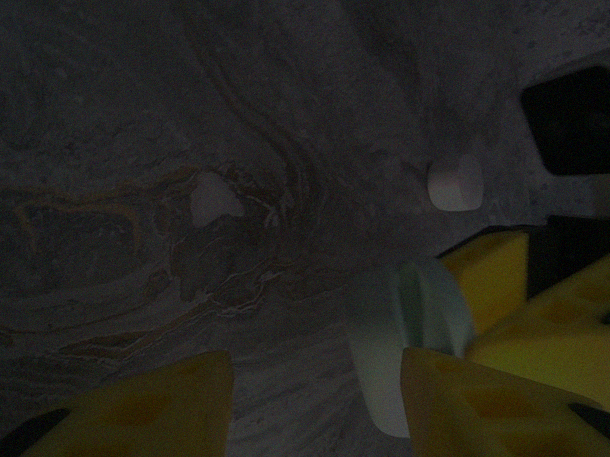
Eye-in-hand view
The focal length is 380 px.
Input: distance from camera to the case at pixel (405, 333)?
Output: 4.4 inches.
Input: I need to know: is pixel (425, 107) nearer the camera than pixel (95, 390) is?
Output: No.
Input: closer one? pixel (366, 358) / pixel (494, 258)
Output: Pixel (366, 358).
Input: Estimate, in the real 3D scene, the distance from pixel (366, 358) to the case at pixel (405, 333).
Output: 0.6 inches.
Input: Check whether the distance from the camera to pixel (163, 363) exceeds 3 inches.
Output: Yes.
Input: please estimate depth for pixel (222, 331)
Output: 5.0 inches.
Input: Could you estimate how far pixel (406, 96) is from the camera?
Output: 9.7 inches.
